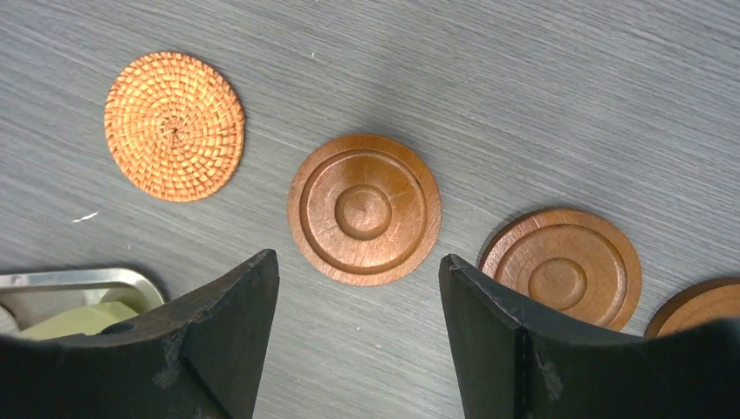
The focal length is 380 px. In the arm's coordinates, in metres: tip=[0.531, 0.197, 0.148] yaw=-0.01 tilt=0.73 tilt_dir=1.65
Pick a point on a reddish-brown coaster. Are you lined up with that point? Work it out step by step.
Reddish-brown coaster: pixel (363, 202)
Going straight down, the gripper lands at: (373, 214)
Offset right in the picture ≈ -0.007 m
Offset up in the picture ≈ 0.009 m
Picture right, in the arm's axes = (cos(yaw), sin(yaw)) = (cos(-0.01), sin(-0.01)) = (1.000, -0.010)
Picture up, in the arm's axes = (-sin(yaw), cos(yaw)) = (0.010, 1.000)
Move = offset right · picture right + offset up · picture up = -0.007 · (1.000, -0.010) + 0.009 · (0.010, 1.000) = (-0.007, 0.009) m
New position = tip + move = (0.531, 0.197) + (-0.007, 0.009) = (0.524, 0.206) m
Length of the move = √((-0.007)² + 0.009²) = 0.011 m
Lined up (within 0.02 m)? 0.011 < 0.02, so yes
